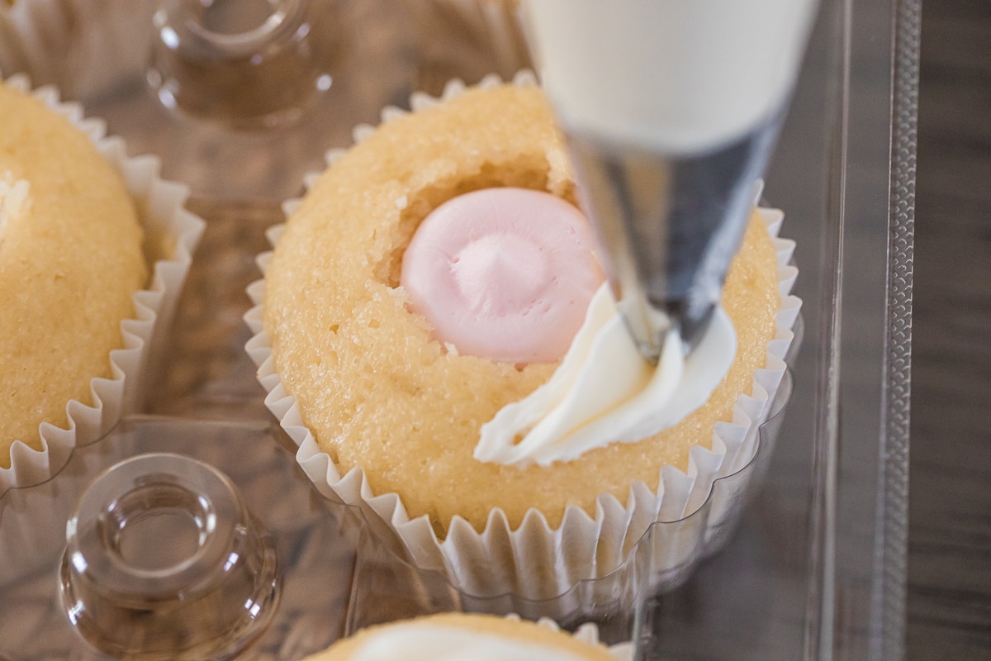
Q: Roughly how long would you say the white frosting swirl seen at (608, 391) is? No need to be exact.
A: around 0.03m
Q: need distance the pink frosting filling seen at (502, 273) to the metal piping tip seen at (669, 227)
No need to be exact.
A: around 0.05m
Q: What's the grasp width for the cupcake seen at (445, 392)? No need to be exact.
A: around 0.07m
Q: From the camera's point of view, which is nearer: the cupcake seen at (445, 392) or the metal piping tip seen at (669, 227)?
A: the metal piping tip
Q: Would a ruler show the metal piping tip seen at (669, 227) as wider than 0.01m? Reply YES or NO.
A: YES
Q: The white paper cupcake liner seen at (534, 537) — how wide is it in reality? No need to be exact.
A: around 0.07m
